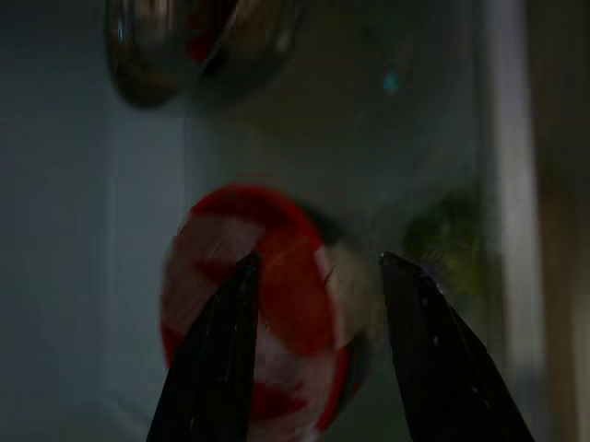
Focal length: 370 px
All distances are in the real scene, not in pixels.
> From pixel (209, 312), how far is pixel (402, 294)?
That's roughly 4.7 cm.
> Quick one: depth of pixel (398, 291)?
About 9.4 cm.
> Find the distance between pixel (231, 411) and the camera.
Somewhere near 7.3 cm.
> How far does pixel (410, 400) lie from the point of view of this shot?
It's roughly 8.2 cm from the lens.
> Could you estimate how far pixel (402, 294) is from the camera?
It's about 9.1 cm away.
> Give the depth of pixel (209, 312) relative to the camera.
The depth is 8.3 cm.
> which of pixel (230, 284) and pixel (194, 378) does the camera see from farther away
That's pixel (230, 284).
